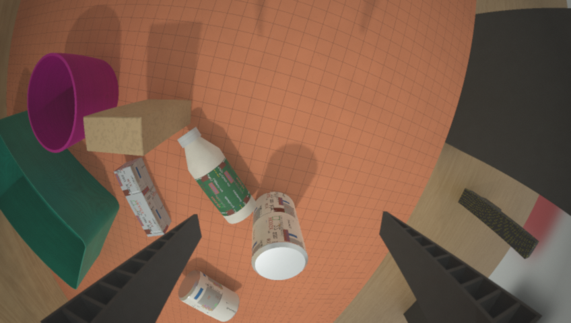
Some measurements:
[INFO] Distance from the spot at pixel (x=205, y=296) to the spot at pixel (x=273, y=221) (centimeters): 23.2
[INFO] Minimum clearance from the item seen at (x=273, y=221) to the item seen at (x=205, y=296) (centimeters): 16.3
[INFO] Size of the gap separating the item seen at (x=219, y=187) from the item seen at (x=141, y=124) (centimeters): 0.8
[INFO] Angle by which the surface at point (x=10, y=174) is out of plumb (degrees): 0
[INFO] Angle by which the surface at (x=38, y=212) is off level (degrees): 90
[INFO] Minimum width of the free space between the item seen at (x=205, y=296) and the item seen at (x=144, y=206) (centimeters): 11.2
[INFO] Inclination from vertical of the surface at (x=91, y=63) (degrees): 5
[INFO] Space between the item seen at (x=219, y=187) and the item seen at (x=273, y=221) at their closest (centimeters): 0.4
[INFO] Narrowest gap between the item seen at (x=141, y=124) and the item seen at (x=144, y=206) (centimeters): 5.9
